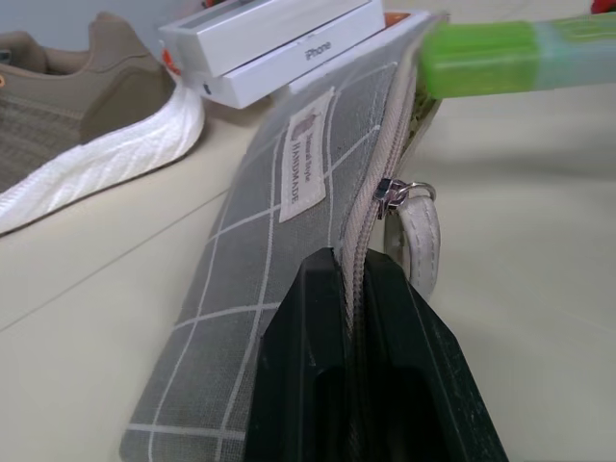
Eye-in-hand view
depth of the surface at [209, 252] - 16 centimetres
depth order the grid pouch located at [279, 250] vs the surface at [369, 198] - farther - The grid pouch located at [279, 250]
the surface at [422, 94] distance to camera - 12 centimetres
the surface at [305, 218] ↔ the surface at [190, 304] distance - 7 centimetres
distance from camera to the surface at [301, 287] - 7 centimetres
